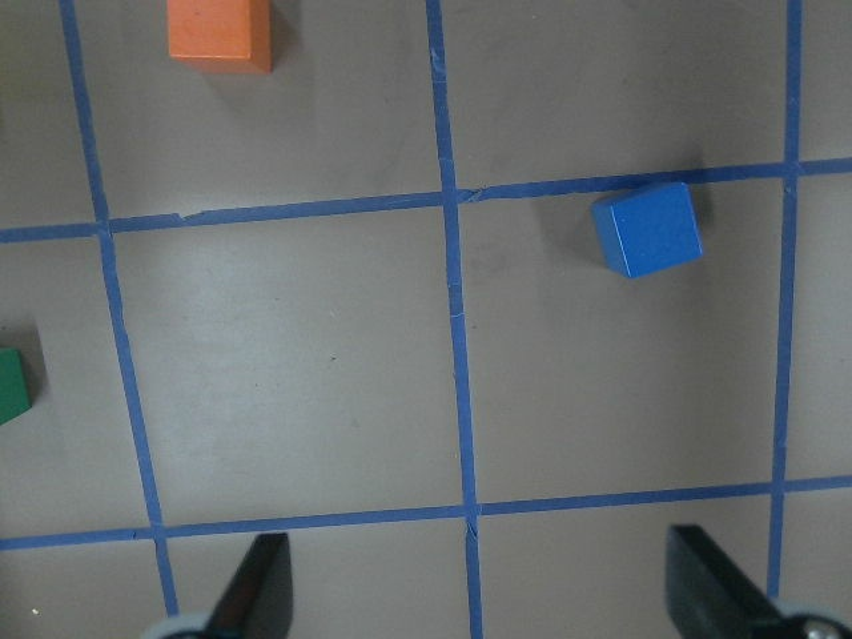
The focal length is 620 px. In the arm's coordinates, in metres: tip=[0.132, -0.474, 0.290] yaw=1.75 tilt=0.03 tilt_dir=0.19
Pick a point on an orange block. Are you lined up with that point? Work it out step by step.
Orange block: pixel (217, 36)
Going straight down, the gripper lands at: (448, 346)
Error right in the picture: about -0.134 m
Error up in the picture: about 0.198 m
Picture right, in the arm's axes = (cos(yaw), sin(yaw)) = (cos(1.75), sin(1.75)) = (-0.178, 0.984)
Picture up, in the arm's axes = (-sin(yaw), cos(yaw)) = (-0.984, -0.178)
Move = error right * picture right + error up * picture up = -0.134 * (-0.178, 0.984) + 0.198 * (-0.984, -0.178) = (-0.171, -0.167) m
New position = tip + move = (0.132, -0.474) + (-0.171, -0.167) = (-0.039, -0.641) m
Distance to move = sqrt((-0.171)^2 + (-0.167)^2) = 0.239 m
Lined up (within 0.02 m)? 0.239 >= 0.02, so no
